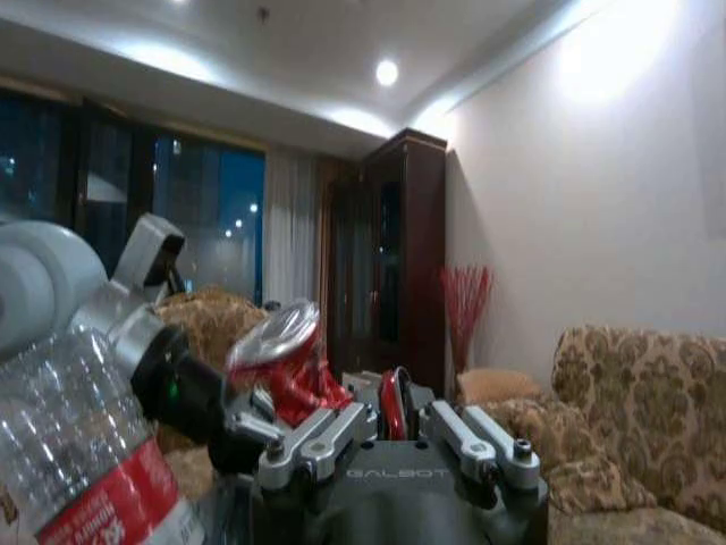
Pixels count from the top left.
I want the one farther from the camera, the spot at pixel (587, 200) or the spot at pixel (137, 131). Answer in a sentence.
Of the spot at pixel (587, 200) and the spot at pixel (137, 131), the one with the larger depth is the spot at pixel (137, 131).
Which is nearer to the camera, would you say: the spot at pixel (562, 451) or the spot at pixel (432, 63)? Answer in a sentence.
Of the spot at pixel (432, 63) and the spot at pixel (562, 451), the one nearer the lens is the spot at pixel (562, 451).
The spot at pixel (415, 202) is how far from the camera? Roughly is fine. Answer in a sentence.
Seen from the camera, the spot at pixel (415, 202) lies at a depth of 10 feet.
